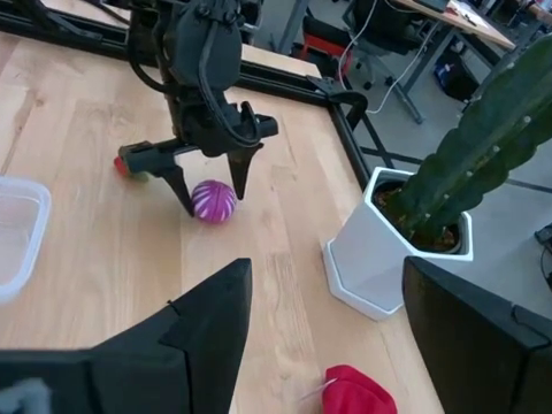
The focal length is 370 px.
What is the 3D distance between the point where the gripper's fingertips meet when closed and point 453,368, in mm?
42

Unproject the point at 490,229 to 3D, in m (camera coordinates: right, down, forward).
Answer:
(1.406, 0.147, 2.374)

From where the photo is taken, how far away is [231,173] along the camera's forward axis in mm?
476

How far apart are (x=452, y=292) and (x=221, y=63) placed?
33.2 cm

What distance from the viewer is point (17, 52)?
55.3 centimetres

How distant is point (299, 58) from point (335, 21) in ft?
2.23

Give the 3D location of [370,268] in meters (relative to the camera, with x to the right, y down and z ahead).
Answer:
(0.104, 0.067, 0.403)

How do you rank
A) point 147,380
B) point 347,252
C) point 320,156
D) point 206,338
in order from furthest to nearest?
point 320,156, point 347,252, point 206,338, point 147,380

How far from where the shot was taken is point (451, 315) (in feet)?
0.25

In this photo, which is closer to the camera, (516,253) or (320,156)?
(320,156)

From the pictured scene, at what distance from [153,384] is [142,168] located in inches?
14.34

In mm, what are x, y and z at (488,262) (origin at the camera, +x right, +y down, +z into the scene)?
(1246, 327, 2124)

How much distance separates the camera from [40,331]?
323 mm

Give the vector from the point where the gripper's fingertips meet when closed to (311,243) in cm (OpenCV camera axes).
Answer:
(3.3, 3.0, 39.8)

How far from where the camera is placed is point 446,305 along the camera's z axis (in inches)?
3.07

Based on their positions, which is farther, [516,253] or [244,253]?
[516,253]

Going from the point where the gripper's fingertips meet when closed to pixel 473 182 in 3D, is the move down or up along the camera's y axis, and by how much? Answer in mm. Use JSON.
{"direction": "up", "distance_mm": 42}

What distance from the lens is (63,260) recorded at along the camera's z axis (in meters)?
0.37

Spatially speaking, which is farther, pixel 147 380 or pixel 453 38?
pixel 453 38

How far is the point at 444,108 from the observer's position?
3566 mm

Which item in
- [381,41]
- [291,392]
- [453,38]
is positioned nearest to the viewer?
[291,392]

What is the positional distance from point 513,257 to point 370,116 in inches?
55.28

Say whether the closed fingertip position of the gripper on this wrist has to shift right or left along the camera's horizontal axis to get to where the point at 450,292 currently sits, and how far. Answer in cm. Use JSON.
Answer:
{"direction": "right", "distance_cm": 2.2}

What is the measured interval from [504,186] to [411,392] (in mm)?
2989

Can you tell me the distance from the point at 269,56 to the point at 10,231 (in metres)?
0.64

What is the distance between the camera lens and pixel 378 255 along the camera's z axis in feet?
1.27

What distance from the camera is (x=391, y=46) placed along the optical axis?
306.6cm
